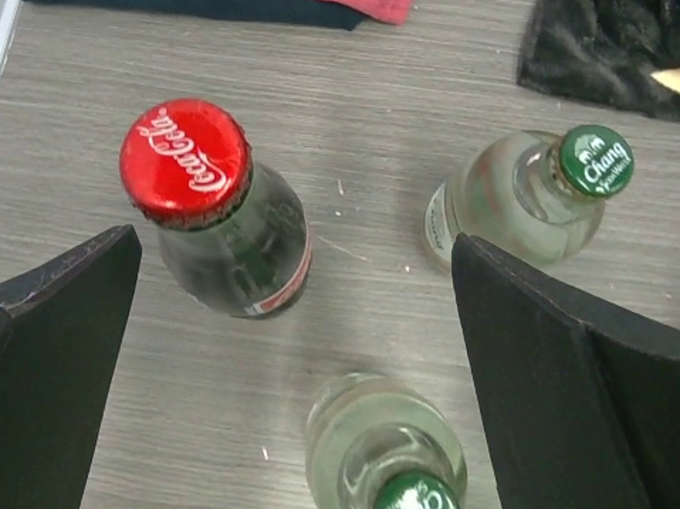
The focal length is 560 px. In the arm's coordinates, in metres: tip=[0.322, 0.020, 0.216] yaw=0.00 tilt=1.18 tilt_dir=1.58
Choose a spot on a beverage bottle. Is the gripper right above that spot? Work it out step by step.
Beverage bottle: at (240, 270)
Spot straight below the gripper: (296, 269)
Gap right in the picture ~ -0.016 m
Gap up in the picture ~ -0.005 m
Picture right, in the arm's axes = (cos(yaw), sin(yaw)) = (cos(0.00), sin(0.00)) = (1.000, 0.000)
Picture up, in the arm's axes = (-sin(yaw), cos(yaw)) = (0.000, 1.000)
Move = gap right * picture right + gap up * picture up = -0.016 * (1.000, 0.000) + (-0.005) * (0.000, 1.000) = (-0.016, -0.005) m
Target = tip + move = (0.322, 0.020) + (-0.016, -0.005) = (0.306, 0.015) m
Distance to move = sqrt((-0.016)**2 + (-0.005)**2) = 0.017 m
Lined up (within 0.02 m)? 0.017 < 0.02, so yes
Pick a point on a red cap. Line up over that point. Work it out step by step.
Red cap: at (183, 155)
Spot straight below the gripper: (296, 269)
Gap right in the picture ~ -0.022 m
Gap up in the picture ~ 0.010 m
Picture right, in the arm's axes = (cos(yaw), sin(yaw)) = (cos(0.00), sin(0.00)) = (1.000, 0.000)
Picture up, in the arm's axes = (-sin(yaw), cos(yaw)) = (0.000, 1.000)
Move = gap right * picture right + gap up * picture up = -0.022 * (1.000, 0.000) + 0.010 * (0.000, 1.000) = (-0.022, 0.010) m
Target = tip + move = (0.322, 0.020) + (-0.022, 0.010) = (0.300, 0.030) m
Distance to move = sqrt((-0.022)**2 + 0.010**2) = 0.024 m
Lined up before the move (within 0.02 m)? 0.024 >= 0.02, so no
